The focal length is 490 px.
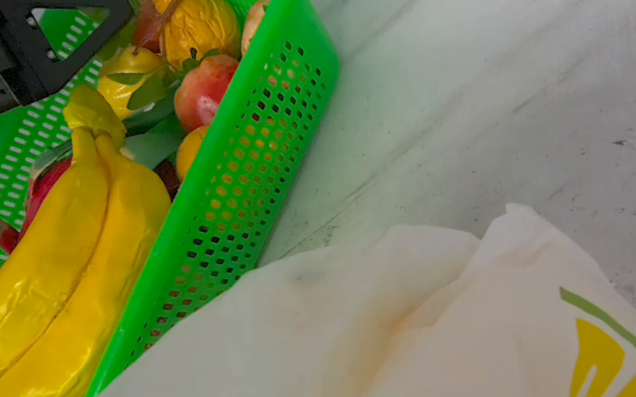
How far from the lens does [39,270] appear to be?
0.269 meters

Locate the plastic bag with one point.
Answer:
[528,385]

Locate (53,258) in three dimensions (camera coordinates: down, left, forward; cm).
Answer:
(2.9, 13.2, 27.1)

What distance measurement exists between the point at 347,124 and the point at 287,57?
0.066 metres

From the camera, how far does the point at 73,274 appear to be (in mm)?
273

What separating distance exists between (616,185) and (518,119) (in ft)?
0.208

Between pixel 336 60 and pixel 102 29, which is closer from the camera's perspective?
pixel 336 60

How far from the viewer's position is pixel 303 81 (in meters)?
0.308

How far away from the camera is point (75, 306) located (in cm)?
26.9

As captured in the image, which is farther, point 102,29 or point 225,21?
point 225,21

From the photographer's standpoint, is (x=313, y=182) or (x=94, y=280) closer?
(x=94, y=280)

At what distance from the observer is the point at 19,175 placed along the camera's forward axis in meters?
0.435

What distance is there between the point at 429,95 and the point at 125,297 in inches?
7.94

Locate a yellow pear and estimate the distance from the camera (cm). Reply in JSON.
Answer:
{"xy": [193, 11], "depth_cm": 37.3}

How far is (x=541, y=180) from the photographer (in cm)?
24.2

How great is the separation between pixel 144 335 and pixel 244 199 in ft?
0.282

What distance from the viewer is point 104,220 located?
0.928 ft

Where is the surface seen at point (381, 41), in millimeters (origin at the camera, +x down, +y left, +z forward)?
(-102, -46, 336)

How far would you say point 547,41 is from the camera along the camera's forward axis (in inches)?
10.33
